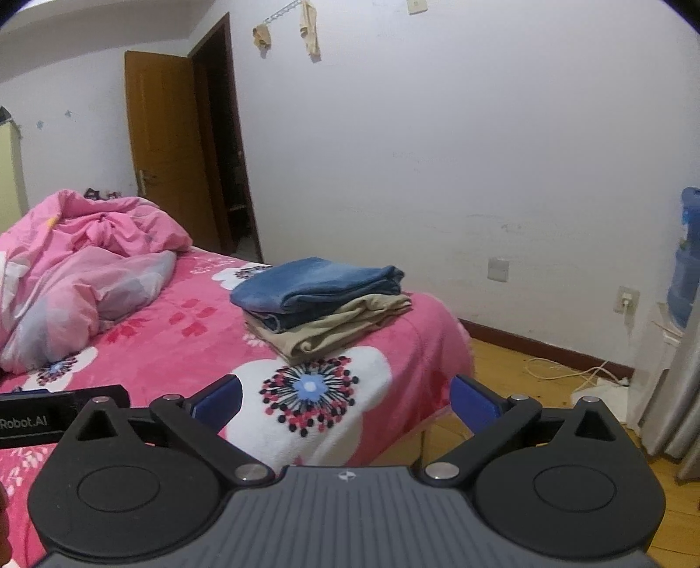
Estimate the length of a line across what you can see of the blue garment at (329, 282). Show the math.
Real size ≈ 23.4 cm
Endpoints: (243, 310), (377, 267)
Size in pixels = √((377 − 243)² + (310 − 267)²) = 141 px
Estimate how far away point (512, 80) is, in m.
0.795
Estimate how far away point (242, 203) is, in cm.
308.5
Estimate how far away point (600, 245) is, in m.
0.815
